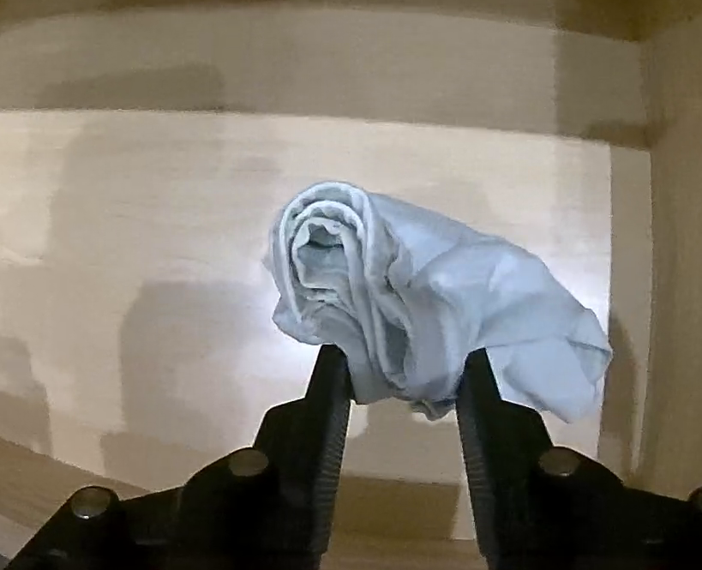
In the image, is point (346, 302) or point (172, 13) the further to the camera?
point (172, 13)

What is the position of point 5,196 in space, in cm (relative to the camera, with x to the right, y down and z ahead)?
(-17.7, -3.9, 22.5)

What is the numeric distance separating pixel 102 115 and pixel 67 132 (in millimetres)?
22

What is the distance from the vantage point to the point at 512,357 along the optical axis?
0.405ft

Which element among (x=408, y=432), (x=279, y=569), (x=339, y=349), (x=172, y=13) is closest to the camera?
(x=279, y=569)

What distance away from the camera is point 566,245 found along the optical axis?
0.641 feet

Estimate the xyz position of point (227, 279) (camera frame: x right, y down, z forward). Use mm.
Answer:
(-49, -1, 208)

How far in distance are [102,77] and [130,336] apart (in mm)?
126

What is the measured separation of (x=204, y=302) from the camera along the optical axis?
8.20 inches

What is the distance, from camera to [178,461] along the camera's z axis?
202mm

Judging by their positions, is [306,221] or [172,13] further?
[172,13]

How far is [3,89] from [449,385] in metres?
0.28

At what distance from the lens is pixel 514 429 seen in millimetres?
89

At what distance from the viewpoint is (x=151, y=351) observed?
20.8 centimetres

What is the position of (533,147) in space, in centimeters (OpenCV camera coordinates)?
(7.4, -5.5, 20.1)

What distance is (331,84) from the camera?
0.21 meters

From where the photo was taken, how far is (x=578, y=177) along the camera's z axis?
0.647 feet

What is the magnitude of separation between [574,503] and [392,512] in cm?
13.4

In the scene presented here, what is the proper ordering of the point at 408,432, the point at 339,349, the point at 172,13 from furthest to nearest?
the point at 172,13 > the point at 408,432 > the point at 339,349

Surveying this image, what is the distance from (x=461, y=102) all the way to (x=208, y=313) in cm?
13.4

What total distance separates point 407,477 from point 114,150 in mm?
188

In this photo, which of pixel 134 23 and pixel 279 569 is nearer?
pixel 279 569

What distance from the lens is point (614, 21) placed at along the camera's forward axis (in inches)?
7.97
